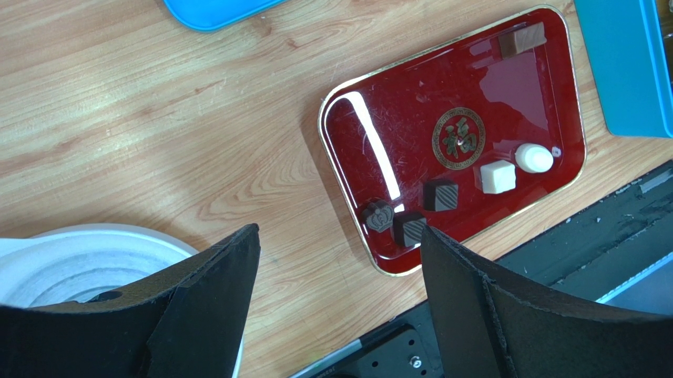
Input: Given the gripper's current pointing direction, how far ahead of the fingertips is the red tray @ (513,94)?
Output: The red tray @ (513,94) lies ahead of the gripper tips, along the gripper axis, by 189 mm.
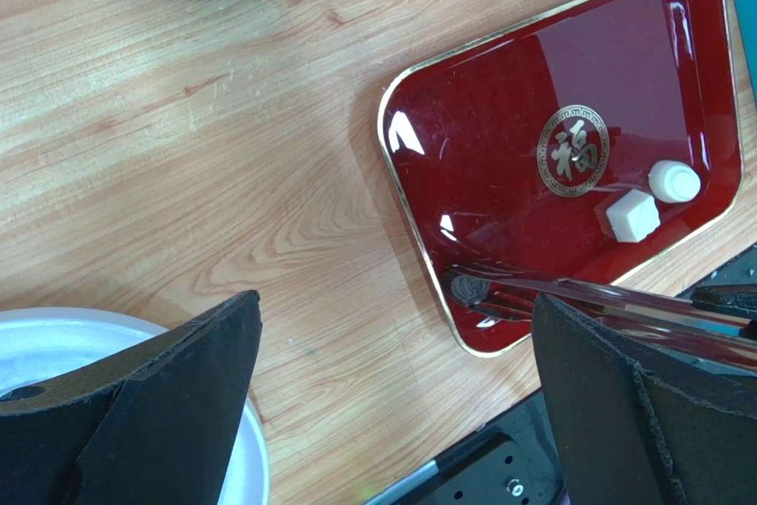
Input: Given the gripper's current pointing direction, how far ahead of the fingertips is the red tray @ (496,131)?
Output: The red tray @ (496,131) lies ahead of the gripper tips, along the gripper axis, by 144 mm.
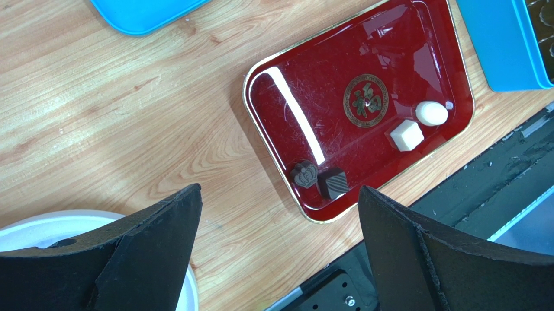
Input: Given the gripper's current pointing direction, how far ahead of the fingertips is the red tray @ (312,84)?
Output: The red tray @ (312,84) lies ahead of the gripper tips, along the gripper axis, by 149 mm.
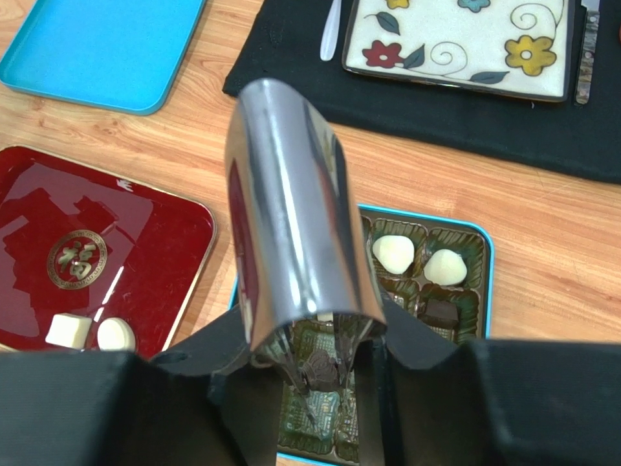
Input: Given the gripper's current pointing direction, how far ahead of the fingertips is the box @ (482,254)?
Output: The box @ (482,254) lies ahead of the gripper tips, along the gripper axis, by 101 mm.
